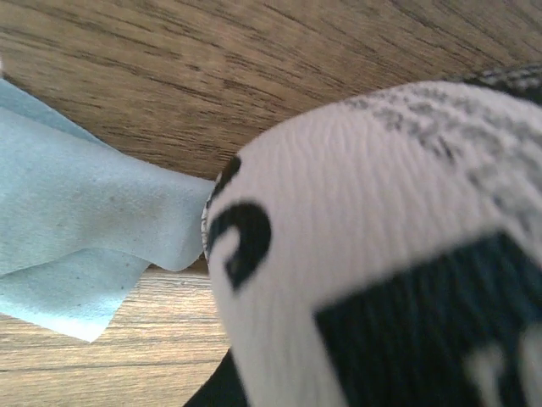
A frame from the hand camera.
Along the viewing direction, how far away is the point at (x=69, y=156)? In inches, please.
2.6 in.

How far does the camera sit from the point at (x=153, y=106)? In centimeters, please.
7.3 cm.

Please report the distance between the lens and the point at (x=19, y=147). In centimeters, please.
6.2 cm.

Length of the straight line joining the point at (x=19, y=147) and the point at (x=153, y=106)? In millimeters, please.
26 mm.

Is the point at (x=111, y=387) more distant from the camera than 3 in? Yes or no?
Yes.

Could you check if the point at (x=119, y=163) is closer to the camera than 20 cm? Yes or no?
Yes.

